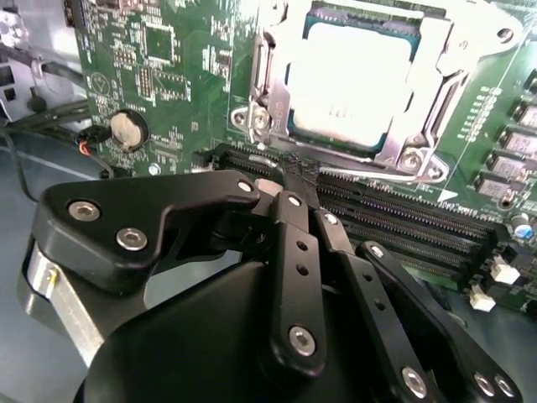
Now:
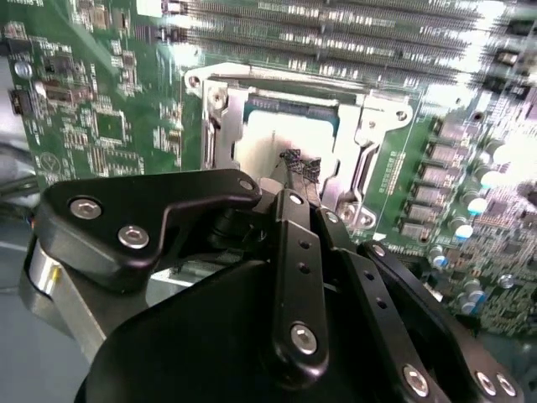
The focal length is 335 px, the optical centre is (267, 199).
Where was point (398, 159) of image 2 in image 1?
[490, 95]
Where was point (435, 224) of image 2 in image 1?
[524, 185]
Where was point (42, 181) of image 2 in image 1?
[92, 105]
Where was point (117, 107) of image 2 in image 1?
[166, 21]
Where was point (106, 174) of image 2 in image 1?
[152, 98]
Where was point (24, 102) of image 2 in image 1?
[77, 13]
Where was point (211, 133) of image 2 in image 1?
[265, 53]
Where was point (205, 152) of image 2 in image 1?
[256, 75]
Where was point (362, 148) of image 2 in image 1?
[444, 78]
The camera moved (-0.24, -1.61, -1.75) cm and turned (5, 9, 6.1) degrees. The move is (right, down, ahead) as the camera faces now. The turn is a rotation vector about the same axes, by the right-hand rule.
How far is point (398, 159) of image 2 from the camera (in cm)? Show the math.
In image 1: (490, 95)
Lens distortion: small
Corrected for the turn = (490, 95) rotated by (-5, -9, -6.1) degrees = (407, 115)
Parallax in y = 115 - 159 = -44 px
Pixels from centre = 115 - 199 = -84 px
Depth = (focal length * move down - pixels from centre * move ahead) / parallax = (335 * (-1.61) - (-84) * (-1.75)) / (-44) = (-539.35 - 147) / (-44) = -686.35 / (-44) = 15.6 cm
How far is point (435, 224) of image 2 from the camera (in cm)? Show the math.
In image 1: (524, 185)
Lens distortion: small
Corrected for the turn = (524, 185) rotated by (-5, -9, -6.1) degrees = (447, 192)
Parallax in y = 192 - 224 = -32 px
Pixels from centre = 192 - 199 = -7 px
Depth = (focal length * move down - pixels from centre * move ahead) / parallax = (335 * (-1.61) - (-7) * (-1.75)) / (-32) = (-539.35 - 12.25) / (-32) = -551.6 / (-32) = 17.2 cm
